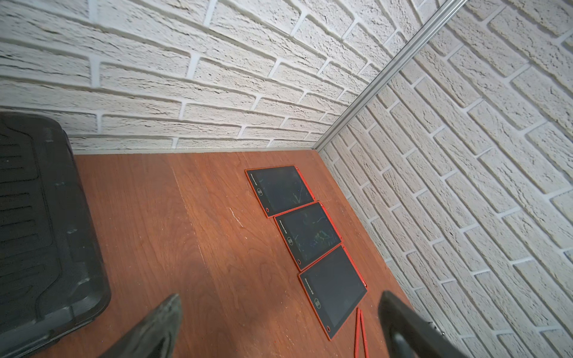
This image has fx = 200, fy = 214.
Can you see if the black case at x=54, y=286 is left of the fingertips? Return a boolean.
True
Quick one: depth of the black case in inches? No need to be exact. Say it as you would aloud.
Eight inches.
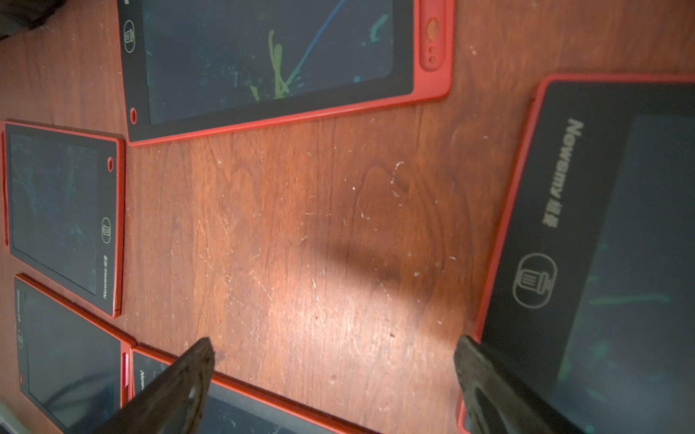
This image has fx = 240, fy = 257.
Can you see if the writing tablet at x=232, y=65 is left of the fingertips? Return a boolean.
True
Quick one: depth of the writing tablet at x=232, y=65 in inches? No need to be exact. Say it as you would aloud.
Six inches.
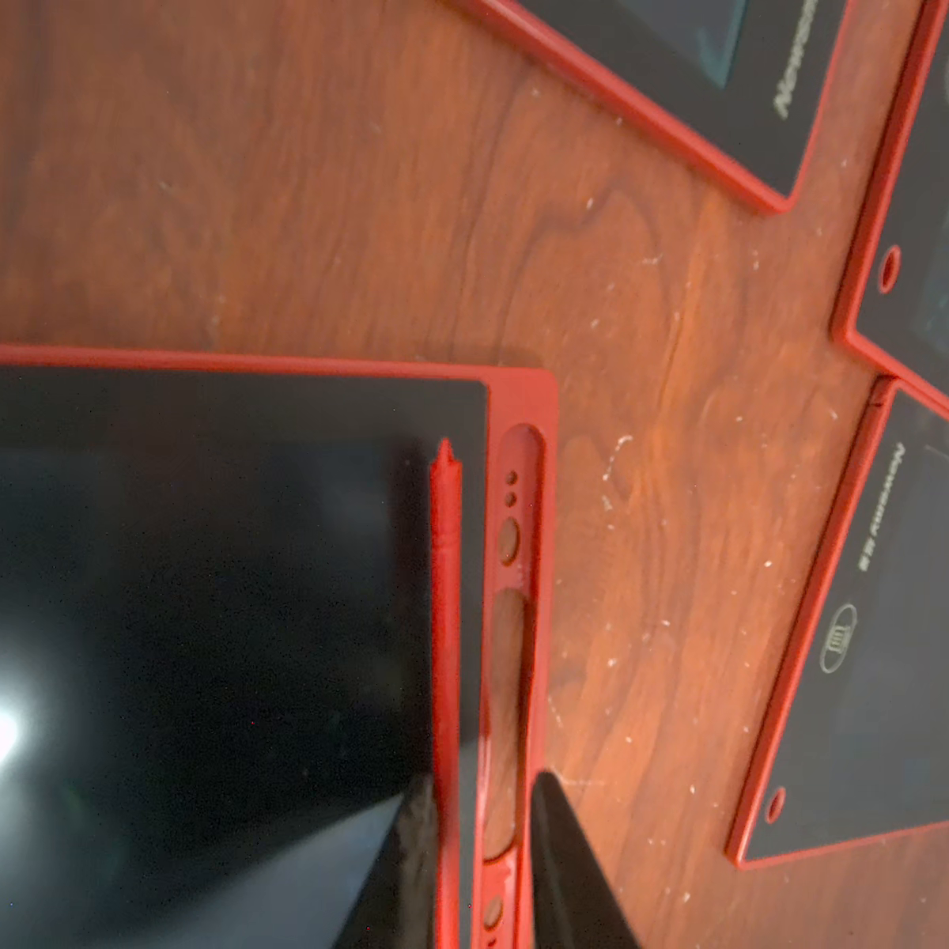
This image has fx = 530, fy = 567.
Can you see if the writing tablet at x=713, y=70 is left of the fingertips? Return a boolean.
False
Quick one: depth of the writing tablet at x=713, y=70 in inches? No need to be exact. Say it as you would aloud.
Four inches.
